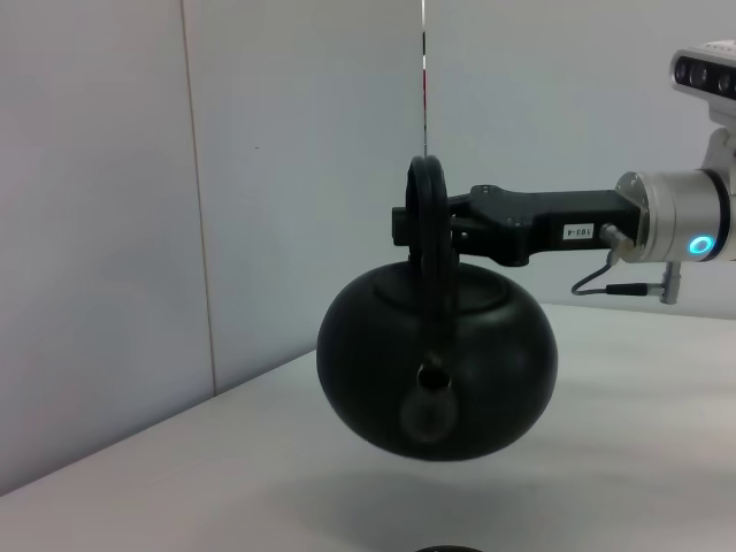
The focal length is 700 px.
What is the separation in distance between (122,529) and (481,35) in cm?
69.1

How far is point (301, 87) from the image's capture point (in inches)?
27.46

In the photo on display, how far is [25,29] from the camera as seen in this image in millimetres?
458

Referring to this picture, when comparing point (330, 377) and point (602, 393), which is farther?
point (602, 393)

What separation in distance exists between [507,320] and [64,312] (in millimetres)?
322

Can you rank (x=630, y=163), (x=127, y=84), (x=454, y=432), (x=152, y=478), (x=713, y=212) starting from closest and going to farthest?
(x=454, y=432), (x=713, y=212), (x=152, y=478), (x=127, y=84), (x=630, y=163)

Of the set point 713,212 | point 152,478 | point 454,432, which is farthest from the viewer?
point 152,478

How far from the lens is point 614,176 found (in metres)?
0.81

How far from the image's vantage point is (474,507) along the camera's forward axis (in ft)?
1.35

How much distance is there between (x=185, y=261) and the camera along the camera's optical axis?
0.59 meters

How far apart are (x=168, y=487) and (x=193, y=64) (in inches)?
13.13

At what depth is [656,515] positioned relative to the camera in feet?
1.29

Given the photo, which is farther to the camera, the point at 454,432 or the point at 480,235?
the point at 480,235

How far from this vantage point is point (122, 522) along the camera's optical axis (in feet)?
1.37

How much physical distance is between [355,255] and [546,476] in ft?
1.35

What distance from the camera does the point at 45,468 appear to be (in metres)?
0.50

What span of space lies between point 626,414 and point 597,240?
19.1 cm

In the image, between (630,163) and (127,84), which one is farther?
(630,163)

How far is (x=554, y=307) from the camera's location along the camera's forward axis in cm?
87.3

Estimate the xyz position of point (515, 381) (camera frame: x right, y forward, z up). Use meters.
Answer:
(0.075, 0.337, -0.049)

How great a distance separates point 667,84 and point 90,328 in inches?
25.01

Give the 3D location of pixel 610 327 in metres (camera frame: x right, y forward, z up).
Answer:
(0.273, 0.771, -0.053)

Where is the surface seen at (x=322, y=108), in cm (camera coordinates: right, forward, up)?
(-3.9, 72.8, 17.7)
